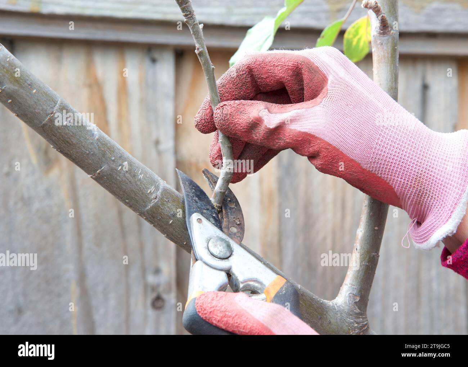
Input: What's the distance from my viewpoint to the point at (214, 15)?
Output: approx. 85.2 cm
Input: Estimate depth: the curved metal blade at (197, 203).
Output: approx. 53.8 cm
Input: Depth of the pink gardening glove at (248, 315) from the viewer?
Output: approx. 47.4 cm
